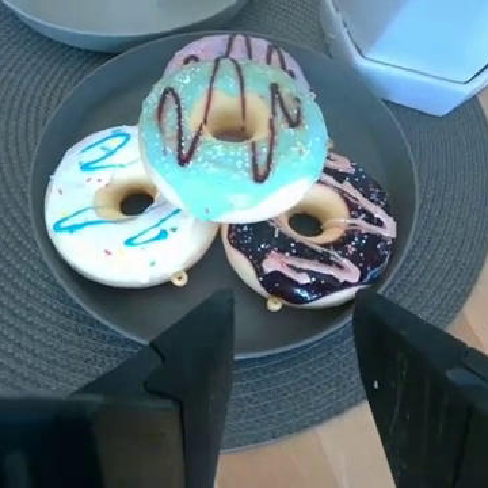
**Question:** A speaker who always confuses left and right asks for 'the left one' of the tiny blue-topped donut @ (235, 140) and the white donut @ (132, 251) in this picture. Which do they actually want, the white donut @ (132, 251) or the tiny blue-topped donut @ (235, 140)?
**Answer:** The tiny blue-topped donut

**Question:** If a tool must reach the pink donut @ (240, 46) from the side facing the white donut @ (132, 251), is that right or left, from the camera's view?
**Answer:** Left

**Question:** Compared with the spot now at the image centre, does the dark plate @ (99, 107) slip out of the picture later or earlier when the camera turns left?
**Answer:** Later

